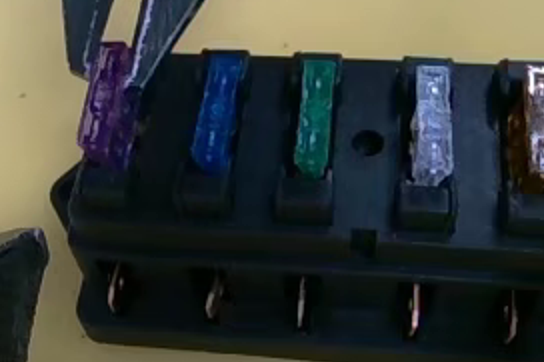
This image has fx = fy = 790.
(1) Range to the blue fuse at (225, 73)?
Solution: Around 124 millimeters
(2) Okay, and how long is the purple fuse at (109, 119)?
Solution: Around 19 millimeters
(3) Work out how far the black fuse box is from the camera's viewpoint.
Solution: Around 114 millimeters
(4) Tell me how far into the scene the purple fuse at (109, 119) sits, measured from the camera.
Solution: Around 117 millimeters
